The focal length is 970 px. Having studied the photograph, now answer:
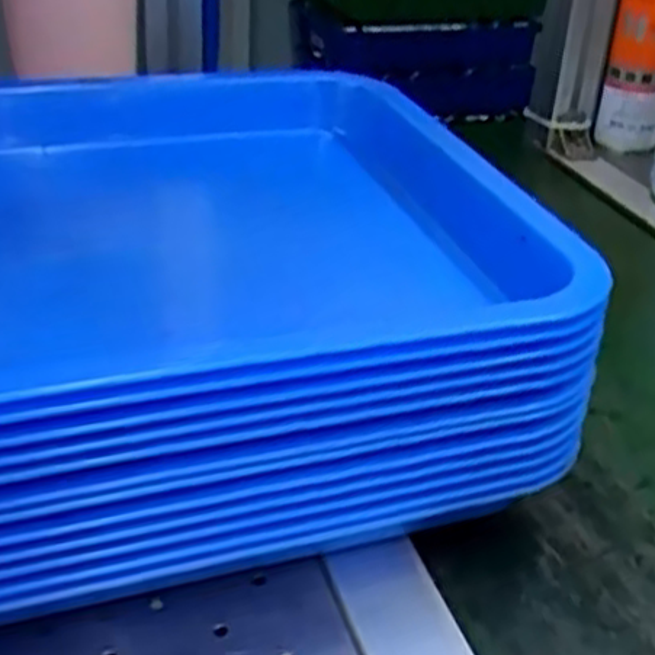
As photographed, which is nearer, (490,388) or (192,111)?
(490,388)

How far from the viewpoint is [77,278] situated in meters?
0.637

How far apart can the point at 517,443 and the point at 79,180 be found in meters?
0.323

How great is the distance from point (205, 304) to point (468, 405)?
1.163 feet

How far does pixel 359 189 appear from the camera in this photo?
23.13 inches

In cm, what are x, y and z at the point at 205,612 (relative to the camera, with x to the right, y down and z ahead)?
(-4.5, 10.5, 36.0)

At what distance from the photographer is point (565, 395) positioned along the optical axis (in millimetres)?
356

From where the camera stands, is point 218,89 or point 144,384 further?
point 218,89

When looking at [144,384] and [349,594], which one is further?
[349,594]

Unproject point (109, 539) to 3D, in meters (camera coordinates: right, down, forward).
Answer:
(-0.072, 0.070, 0.324)

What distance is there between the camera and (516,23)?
161.3 centimetres

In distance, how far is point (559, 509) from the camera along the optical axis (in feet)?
1.392

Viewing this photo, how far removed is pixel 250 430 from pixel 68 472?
5.7 centimetres

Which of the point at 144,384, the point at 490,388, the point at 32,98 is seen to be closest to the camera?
the point at 144,384

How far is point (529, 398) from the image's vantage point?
0.349m

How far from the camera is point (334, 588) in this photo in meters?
0.372

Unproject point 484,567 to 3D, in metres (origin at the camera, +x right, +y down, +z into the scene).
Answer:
(0.064, 0.098, 0.394)

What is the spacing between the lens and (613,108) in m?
0.780

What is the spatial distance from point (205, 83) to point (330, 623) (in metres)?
0.323

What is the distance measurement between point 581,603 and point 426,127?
0.302 meters

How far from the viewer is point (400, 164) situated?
0.576 m

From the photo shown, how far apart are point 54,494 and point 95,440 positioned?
23 millimetres

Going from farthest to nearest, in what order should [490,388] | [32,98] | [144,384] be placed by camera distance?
[32,98], [490,388], [144,384]
